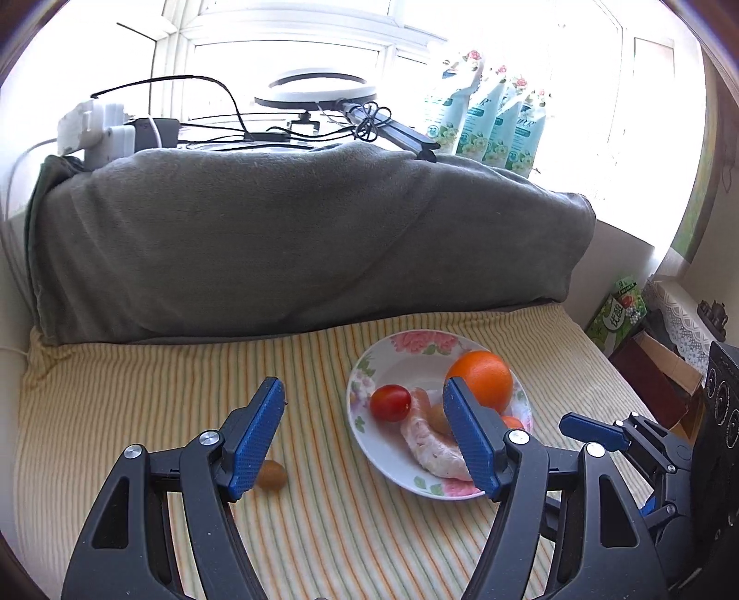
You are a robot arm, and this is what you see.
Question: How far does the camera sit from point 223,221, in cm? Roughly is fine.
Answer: ~19 centimetres

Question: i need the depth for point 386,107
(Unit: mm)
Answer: ~279 millimetres

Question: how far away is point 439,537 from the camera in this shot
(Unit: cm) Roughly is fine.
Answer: ~16 centimetres

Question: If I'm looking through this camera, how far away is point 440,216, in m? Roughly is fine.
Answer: ~0.27 metres

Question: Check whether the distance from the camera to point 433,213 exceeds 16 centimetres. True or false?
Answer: True

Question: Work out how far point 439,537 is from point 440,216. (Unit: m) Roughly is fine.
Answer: ~0.29 metres

